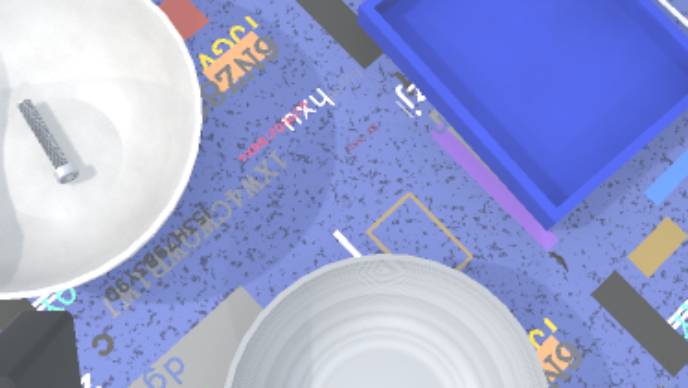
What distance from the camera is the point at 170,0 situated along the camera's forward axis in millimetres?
513

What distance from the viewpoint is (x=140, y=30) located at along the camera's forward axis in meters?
0.462

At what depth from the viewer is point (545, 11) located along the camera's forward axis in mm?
513

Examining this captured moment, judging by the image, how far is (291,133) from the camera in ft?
1.622

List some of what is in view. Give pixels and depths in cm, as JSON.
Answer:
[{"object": "tray", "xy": [538, 50], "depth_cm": 50.7}, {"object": "bolt", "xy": [48, 144], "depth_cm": 47.6}]
